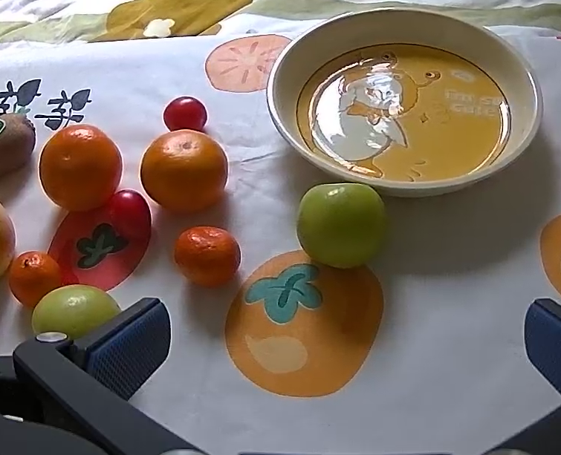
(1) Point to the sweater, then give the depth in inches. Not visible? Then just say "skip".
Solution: skip
